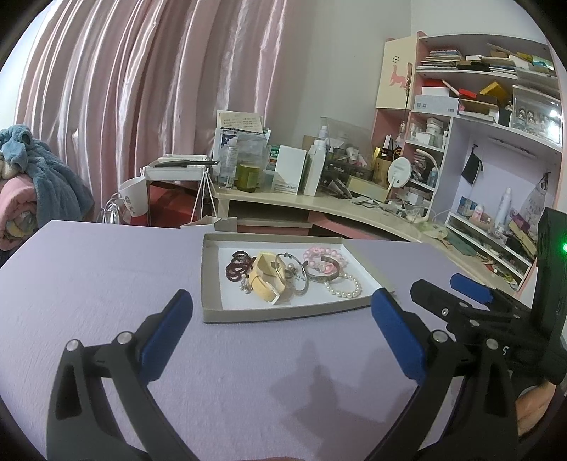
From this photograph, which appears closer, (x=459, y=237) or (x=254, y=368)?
(x=254, y=368)

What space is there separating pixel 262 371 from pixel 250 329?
60mm

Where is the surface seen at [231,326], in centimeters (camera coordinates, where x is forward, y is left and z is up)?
(24.3, 6.3, -11.6)

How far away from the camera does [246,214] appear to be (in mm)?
818

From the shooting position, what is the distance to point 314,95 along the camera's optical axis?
1.026 metres

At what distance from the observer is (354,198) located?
102.9cm

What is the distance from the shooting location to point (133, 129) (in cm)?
75.0

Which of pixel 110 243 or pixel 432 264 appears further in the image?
pixel 432 264

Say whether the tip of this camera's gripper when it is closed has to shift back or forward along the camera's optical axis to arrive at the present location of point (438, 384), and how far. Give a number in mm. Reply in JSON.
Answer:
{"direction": "back", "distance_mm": 88}

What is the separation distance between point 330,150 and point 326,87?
1.301 feet

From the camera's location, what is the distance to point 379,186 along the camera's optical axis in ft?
3.492

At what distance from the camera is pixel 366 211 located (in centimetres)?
88.6

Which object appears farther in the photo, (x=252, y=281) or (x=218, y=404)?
(x=252, y=281)

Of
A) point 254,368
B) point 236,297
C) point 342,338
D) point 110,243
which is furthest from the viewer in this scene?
point 110,243

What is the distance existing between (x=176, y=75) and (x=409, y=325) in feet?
3.736

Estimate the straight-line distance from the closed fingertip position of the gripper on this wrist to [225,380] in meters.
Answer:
0.135

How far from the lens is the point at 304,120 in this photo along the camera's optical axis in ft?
3.536

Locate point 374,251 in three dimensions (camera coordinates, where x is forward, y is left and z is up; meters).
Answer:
(0.511, -0.230, -0.049)

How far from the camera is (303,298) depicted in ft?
1.032

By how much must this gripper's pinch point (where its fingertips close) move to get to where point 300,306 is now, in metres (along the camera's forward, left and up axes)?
(0.132, -0.023, -0.059)

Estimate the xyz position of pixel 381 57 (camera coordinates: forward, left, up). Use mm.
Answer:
(988, -657, 1163)

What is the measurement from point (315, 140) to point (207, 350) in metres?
1.086

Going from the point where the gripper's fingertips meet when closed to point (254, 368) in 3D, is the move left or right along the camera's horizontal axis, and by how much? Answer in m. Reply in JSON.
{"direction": "left", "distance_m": 0.030}

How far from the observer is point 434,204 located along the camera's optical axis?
85.3cm

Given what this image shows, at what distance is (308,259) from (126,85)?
41.19 inches

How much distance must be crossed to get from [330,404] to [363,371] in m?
0.061

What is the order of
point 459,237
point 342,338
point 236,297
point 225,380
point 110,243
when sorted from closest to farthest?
point 225,380
point 342,338
point 236,297
point 110,243
point 459,237
